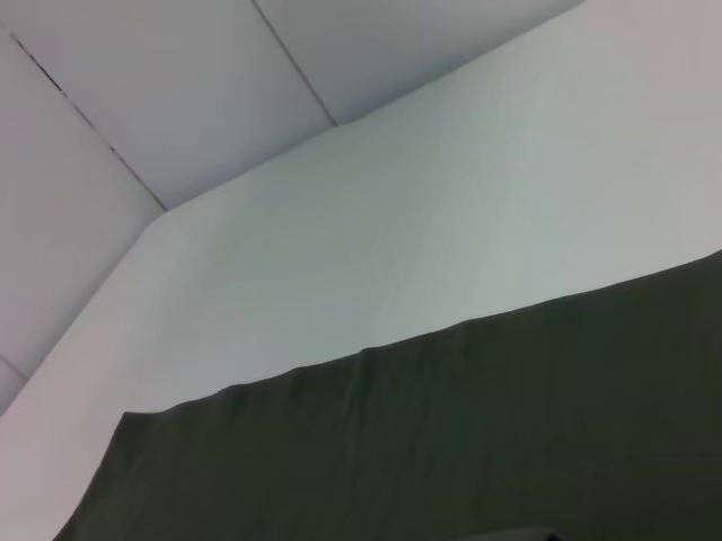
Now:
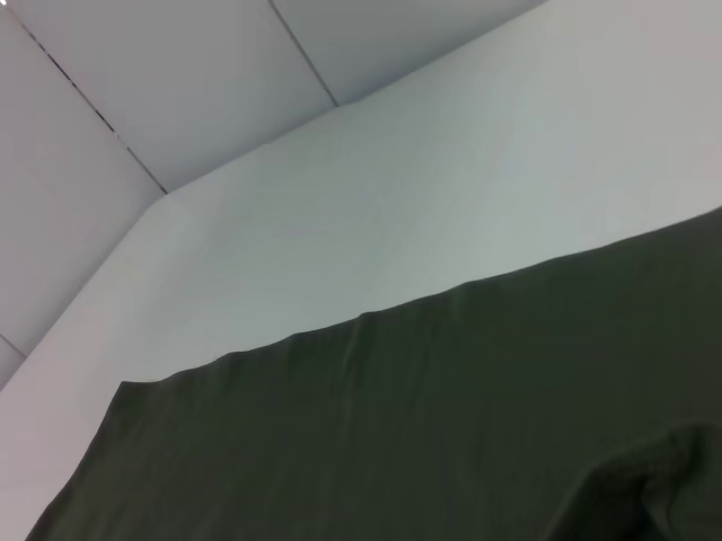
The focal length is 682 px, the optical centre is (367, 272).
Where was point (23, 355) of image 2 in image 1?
[24, 377]
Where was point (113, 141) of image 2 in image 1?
[111, 159]
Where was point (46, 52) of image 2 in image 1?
[43, 72]
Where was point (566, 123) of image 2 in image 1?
[565, 153]
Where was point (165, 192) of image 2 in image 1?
[164, 209]
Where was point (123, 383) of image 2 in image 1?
[125, 414]
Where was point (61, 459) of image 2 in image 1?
[64, 491]
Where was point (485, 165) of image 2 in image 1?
[484, 194]
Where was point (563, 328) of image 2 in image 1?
[565, 374]
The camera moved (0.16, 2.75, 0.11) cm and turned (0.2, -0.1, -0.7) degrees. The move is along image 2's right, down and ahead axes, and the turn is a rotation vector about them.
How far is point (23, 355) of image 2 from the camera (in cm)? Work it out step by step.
In image 1: (24, 377)
Lens distortion: small
Without the rotation = (24, 377) rotated by (-0.2, 0.1, 0.7) degrees = (24, 375)
Parallax in y = 375 - 355 = 20 px
Pixels from centre = 375 - 272 = 103 px
Depth = (focal length * move down - pixels from centre * move ahead) / parallax = (682 * 2.75 - 103 * 0.11) / 20 = (1875.5 - 11.33) / 20 = 1864.17 / 20 = 93.2 cm
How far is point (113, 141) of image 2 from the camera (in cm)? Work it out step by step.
In image 1: (111, 159)
Lens distortion: small
Without the rotation = (111, 159) rotated by (-0.2, 0.1, 0.7) degrees = (114, 158)
Parallax in y = 158 - 141 = 17 px
Pixels from centre = 158 - 272 = -114 px
Depth = (focal length * move down - pixels from centre * move ahead) / parallax = (682 * 2.75 - (-114) * 0.11) / 17 = (1875.5 - (-12.54)) / 17 = 1888.04 / 17 = 111.1 cm
